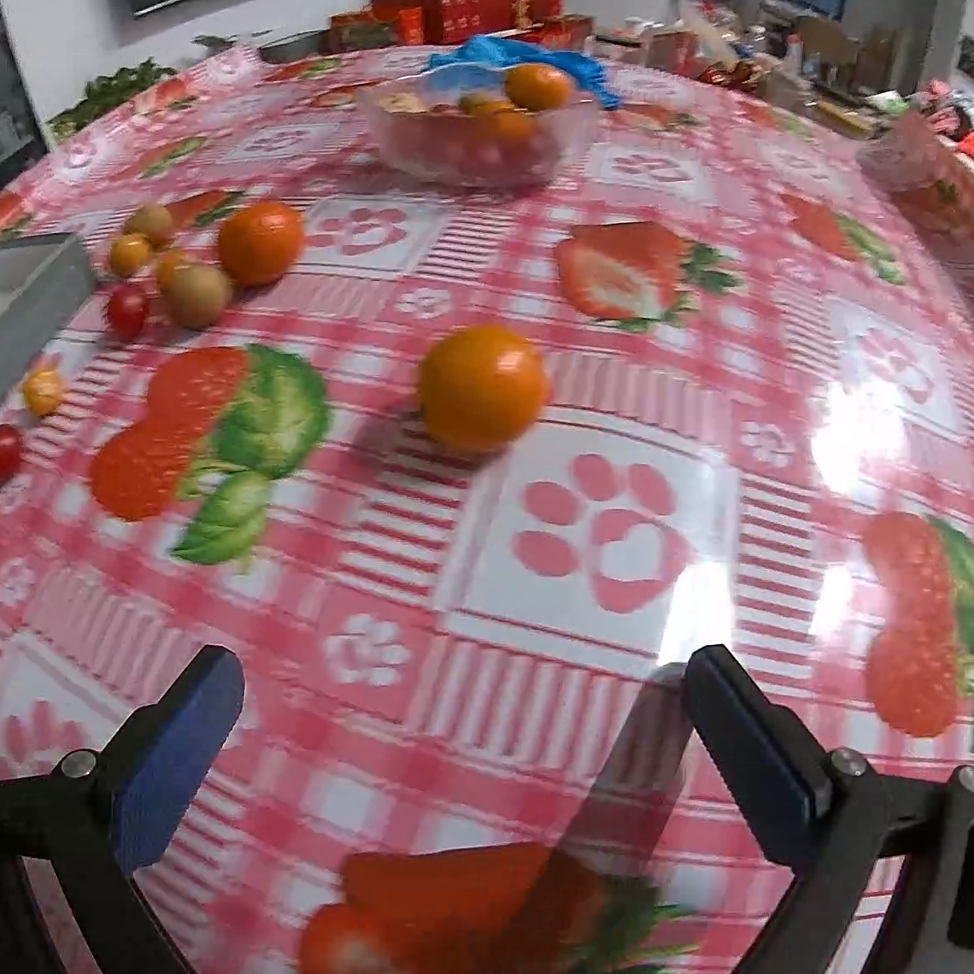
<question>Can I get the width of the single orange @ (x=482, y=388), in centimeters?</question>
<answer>I'd say 3.5 centimeters.</answer>
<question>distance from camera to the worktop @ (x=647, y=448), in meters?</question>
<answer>Looks like 0.149 meters.</answer>
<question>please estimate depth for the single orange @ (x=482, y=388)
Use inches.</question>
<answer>I'd estimate 5.0 inches.</answer>
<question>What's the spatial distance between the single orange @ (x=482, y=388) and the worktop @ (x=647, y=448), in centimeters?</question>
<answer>Close to 5.6 centimeters.</answer>
